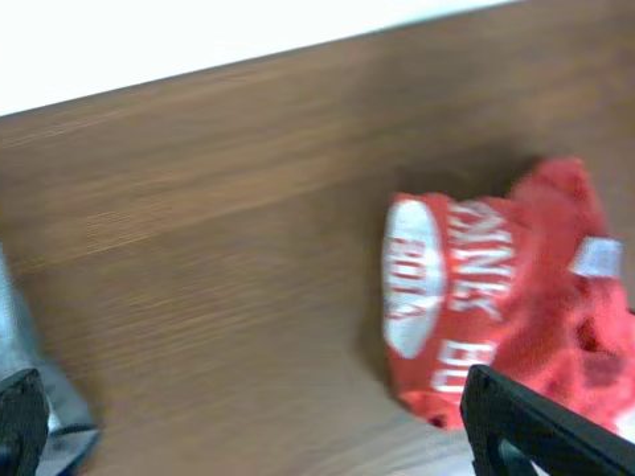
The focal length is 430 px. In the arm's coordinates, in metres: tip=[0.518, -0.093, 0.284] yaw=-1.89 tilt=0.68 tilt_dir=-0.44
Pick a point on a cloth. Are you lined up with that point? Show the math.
Cloth: at (504, 296)
Going straight down, the gripper lands at: (222, 346)
Gap right in the image: about 0.231 m
Gap up in the image: about 0.044 m
Image right, in the arm's axes = (cos(yaw), sin(yaw)) = (cos(-1.89), sin(-1.89)) = (-0.314, -0.949)
Image up, in the arm's axes = (-sin(yaw), cos(yaw)) = (0.949, -0.314)
Move = gap right * image right + gap up * image up = 0.231 * (-0.314, -0.949) + 0.044 * (0.949, -0.314) = (-0.031, -0.233) m
Goal = tip + move = (0.518, -0.093) + (-0.031, -0.233) = (0.487, -0.326) m
Length of the move = sqrt((-0.031)^2 + (-0.233)^2) = 0.235 m
Lined up (within 0.02 m)? 0.235 >= 0.02, so no
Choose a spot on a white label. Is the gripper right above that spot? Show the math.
White label: at (595, 262)
Going straight down, the gripper lands at: (222, 346)
Gap right in the image: about 0.325 m
Gap up in the image: about 0.076 m
Image right, in the arm's axes = (cos(yaw), sin(yaw)) = (cos(-1.89), sin(-1.89)) = (-0.314, -0.949)
Image up, in the arm's axes = (-sin(yaw), cos(yaw)) = (0.949, -0.314)
Move = gap right * image right + gap up * image up = 0.325 * (-0.314, -0.949) + 0.076 * (0.949, -0.314) = (-0.030, -0.332) m
Goal = tip + move = (0.518, -0.093) + (-0.030, -0.332) = (0.488, -0.425) m
Length of the move = sqrt((-0.030)^2 + (-0.332)^2) = 0.333 m
Lined up (within 0.02 m)? 0.333 >= 0.02, so no
